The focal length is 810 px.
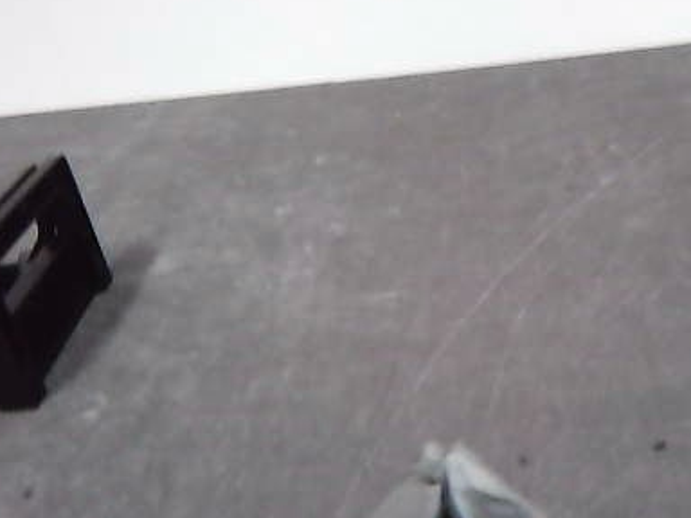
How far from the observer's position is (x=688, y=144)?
1.748 feet

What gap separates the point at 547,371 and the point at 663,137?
0.899 feet

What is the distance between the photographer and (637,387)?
1.074ft

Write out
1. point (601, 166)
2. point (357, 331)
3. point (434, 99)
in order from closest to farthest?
point (357, 331)
point (601, 166)
point (434, 99)

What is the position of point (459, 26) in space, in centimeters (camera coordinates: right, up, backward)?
(10.2, 20.7, -73.0)

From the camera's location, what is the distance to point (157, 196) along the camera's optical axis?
589mm

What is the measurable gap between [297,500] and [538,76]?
20.11 inches

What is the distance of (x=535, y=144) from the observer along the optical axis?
57.2 centimetres

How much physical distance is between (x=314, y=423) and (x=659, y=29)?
0.55m

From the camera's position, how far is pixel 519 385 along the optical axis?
1.125 ft

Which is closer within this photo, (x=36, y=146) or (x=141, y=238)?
(x=141, y=238)

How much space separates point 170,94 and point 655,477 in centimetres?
60.9

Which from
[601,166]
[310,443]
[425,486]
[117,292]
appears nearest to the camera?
[425,486]

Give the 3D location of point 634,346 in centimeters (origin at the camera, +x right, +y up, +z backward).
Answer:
(13.0, -3.9, -35.2)

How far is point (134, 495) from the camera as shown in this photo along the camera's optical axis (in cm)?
32.4

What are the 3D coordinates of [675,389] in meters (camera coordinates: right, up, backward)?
(0.137, -0.054, -0.322)

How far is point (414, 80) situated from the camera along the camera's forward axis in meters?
0.75

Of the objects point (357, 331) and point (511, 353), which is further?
point (357, 331)

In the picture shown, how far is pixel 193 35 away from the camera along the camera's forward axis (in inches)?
29.56

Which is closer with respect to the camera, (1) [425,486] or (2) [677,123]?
(1) [425,486]

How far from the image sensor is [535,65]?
2.418 feet

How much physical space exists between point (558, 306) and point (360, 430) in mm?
123

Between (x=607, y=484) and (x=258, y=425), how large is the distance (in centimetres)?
14.8
